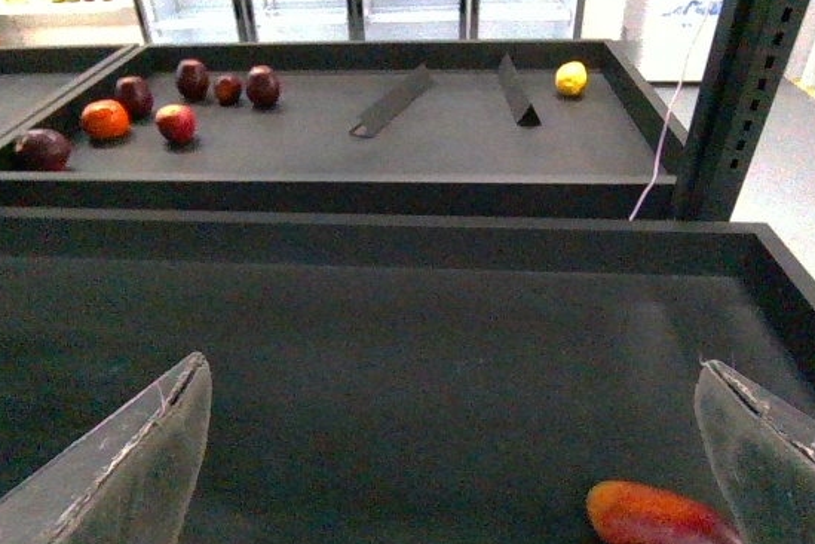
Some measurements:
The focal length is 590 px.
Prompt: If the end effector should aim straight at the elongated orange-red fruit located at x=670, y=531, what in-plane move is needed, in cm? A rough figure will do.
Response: You'd go 19 cm to the right and 33 cm down.

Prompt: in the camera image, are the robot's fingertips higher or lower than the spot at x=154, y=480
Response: In the camera image, the robot's fingertips appear higher than the spot at x=154, y=480.

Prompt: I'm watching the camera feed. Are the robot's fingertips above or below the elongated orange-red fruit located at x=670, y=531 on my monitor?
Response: The robot's fingertips appear above the elongated orange-red fruit located at x=670, y=531 in the 2D image.

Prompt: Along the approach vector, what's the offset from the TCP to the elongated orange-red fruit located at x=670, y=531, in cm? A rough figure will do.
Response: Estimated 20 cm.

